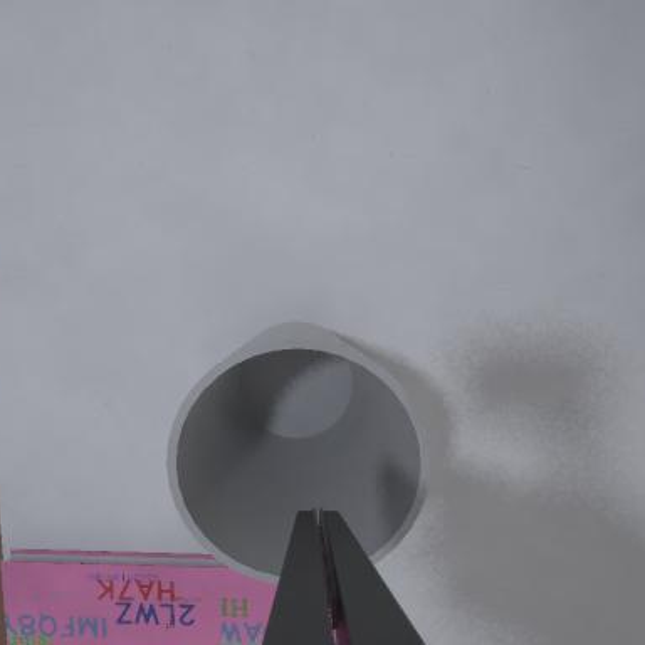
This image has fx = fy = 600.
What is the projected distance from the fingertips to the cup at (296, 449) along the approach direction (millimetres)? Roughly 133 mm
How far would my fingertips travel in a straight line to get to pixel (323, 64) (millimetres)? Roughly 192 mm
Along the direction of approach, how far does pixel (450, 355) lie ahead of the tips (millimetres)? Roughly 145 mm
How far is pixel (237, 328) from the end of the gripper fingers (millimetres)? Roughly 151 mm
